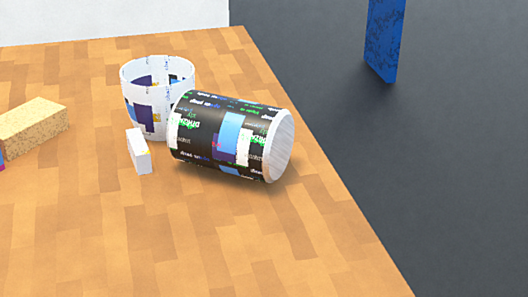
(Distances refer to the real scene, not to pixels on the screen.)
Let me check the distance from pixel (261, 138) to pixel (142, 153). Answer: 5.0 in
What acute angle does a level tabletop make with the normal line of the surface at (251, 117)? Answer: 68°
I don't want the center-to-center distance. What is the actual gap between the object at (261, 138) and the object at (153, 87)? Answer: 0.5 in
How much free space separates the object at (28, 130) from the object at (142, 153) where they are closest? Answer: 3.4 in
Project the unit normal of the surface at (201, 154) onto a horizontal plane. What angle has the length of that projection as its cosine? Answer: 9°
